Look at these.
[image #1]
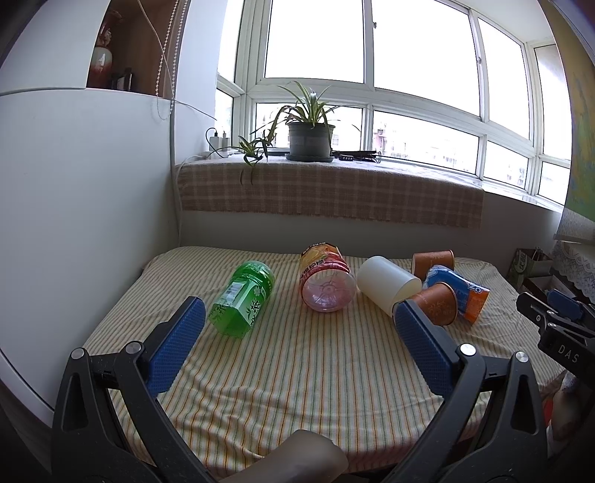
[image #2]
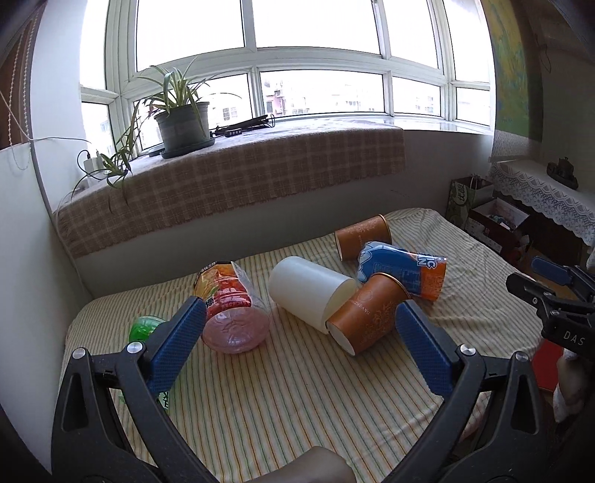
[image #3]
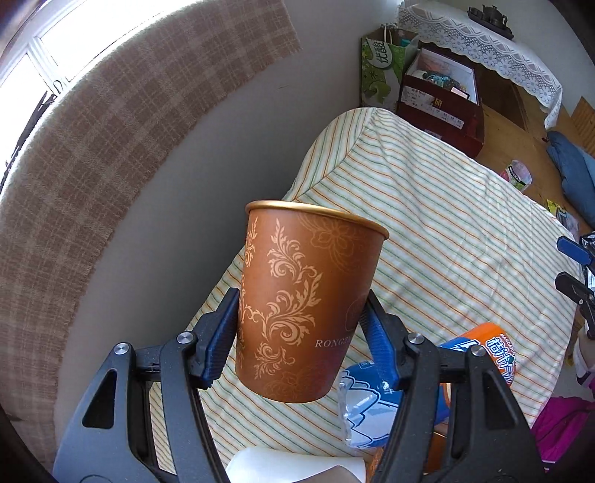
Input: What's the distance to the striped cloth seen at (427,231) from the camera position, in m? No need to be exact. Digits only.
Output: 0.19
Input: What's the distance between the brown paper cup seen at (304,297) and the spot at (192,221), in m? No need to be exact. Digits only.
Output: 0.23
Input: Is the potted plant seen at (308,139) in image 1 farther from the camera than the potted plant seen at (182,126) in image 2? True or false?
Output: True.
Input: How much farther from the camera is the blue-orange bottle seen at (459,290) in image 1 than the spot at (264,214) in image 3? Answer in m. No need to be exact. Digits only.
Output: 0.22
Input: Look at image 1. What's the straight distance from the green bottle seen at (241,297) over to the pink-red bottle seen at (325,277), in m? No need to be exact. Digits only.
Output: 0.12
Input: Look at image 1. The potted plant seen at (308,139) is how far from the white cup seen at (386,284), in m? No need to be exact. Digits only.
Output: 0.47
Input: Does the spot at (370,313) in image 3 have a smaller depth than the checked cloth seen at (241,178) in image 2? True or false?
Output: True.
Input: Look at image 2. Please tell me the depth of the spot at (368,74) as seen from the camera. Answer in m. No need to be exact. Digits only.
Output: 1.17
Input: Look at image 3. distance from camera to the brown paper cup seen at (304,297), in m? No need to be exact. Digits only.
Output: 0.08
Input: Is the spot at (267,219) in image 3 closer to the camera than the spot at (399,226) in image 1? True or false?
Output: True.
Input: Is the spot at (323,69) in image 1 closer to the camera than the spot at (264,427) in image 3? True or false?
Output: False.
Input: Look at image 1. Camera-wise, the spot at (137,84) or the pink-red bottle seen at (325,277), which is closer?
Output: pink-red bottle seen at (325,277)
